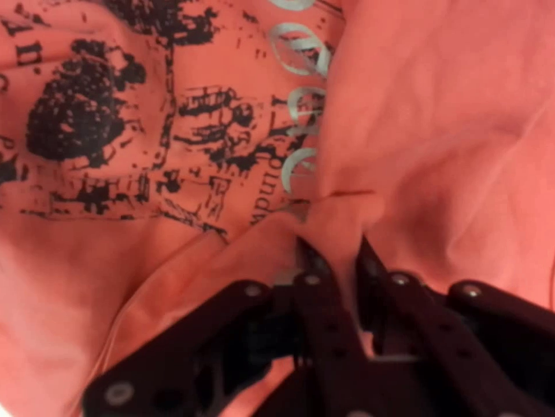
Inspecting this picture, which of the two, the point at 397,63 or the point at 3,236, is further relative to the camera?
the point at 397,63

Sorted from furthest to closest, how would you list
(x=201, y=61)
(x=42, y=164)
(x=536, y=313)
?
1. (x=201, y=61)
2. (x=42, y=164)
3. (x=536, y=313)

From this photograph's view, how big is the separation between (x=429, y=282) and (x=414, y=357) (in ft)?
0.28

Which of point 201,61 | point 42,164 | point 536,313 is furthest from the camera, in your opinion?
point 201,61

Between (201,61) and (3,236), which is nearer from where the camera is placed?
(3,236)

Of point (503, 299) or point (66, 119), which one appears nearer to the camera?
point (503, 299)

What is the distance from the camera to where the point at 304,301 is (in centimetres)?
11.4

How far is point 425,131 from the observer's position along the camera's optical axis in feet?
0.53

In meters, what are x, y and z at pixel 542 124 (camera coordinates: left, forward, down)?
(-0.100, 0.167, -0.032)

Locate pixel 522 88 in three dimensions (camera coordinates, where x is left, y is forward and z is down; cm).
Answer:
(-8.5, 15.4, -4.2)

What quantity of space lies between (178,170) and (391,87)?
0.09 meters

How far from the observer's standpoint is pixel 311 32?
0.530ft

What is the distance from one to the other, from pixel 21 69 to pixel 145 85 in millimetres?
40

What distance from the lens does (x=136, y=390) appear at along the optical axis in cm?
8.3

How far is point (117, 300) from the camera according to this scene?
0.17m

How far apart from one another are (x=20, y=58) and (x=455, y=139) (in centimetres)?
16.0

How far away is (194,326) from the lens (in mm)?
104

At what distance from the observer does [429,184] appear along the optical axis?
0.555 feet

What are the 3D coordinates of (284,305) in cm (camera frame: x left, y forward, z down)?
(-0.2, 12.4, 2.8)

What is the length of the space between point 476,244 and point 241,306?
0.11 m

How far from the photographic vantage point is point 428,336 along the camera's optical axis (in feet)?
0.32

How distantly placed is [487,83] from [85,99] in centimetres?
14.1

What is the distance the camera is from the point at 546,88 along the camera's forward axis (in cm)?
15.4
